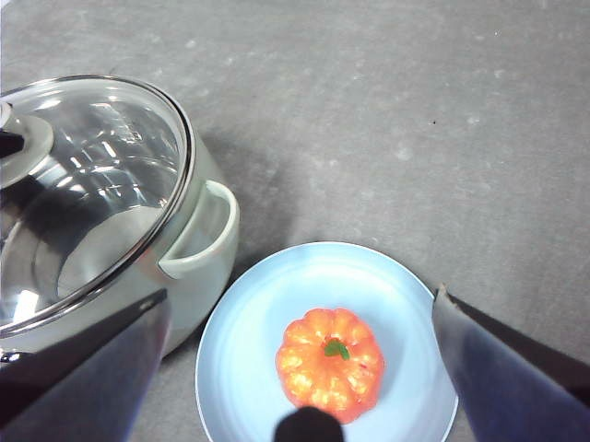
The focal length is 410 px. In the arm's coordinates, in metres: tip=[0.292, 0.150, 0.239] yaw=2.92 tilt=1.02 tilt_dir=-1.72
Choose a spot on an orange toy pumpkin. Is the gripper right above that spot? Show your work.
Orange toy pumpkin: at (329, 369)
Going straight down, the gripper lands at: (330, 426)
Error right in the picture ≈ 0.002 m
Error up in the picture ≈ 0.029 m
Picture right, in the arm's axes = (cos(yaw), sin(yaw)) = (cos(2.92), sin(2.92)) = (-0.976, 0.220)
Picture up, in the arm's axes = (-sin(yaw), cos(yaw)) = (-0.220, -0.976)
Move = error right × picture right + error up × picture up = 0.002 × (-0.976, 0.220) + 0.029 × (-0.220, -0.976) = (-0.008, -0.028) m
Target = tip + move = (0.292, 0.150) + (-0.008, -0.028) = (0.284, 0.122) m
Distance to move = √((-0.008)² + (-0.028)²) = 0.029 m
Lined up (within 0.02 m)? 0.029 ≥ 0.02, so no
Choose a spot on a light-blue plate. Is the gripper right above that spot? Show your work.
Light-blue plate: at (250, 332)
Going straight down, the gripper lands at: (330, 426)
Error right in the picture ≈ -0.068 m
Error up in the picture ≈ 0.078 m
Picture right, in the arm's axes = (cos(yaw), sin(yaw)) = (cos(2.92), sin(2.92)) = (-0.976, 0.220)
Picture up, in the arm's axes = (-sin(yaw), cos(yaw)) = (-0.220, -0.976)
Move = error right × picture right + error up × picture up = -0.068 × (-0.976, 0.220) + 0.078 × (-0.220, -0.976) = (0.049, -0.091) m
Target = tip + move = (0.292, 0.150) + (0.049, -0.091) = (0.341, 0.059) m
Distance to move = √(0.049² + (-0.091)²) = 0.103 m
Lined up (within 0.02 m)? 0.103 ≥ 0.02, so no
